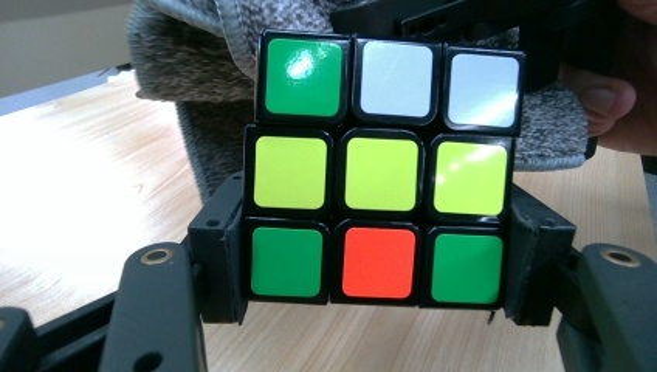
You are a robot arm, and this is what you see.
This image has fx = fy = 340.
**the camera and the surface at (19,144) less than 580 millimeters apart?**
yes

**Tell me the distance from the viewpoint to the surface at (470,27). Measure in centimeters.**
12 centimeters

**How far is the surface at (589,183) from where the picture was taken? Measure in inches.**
11 inches

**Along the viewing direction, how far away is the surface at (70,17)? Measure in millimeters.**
1280 millimeters

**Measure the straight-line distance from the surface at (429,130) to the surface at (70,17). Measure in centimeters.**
169 centimeters

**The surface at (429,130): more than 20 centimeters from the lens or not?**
no

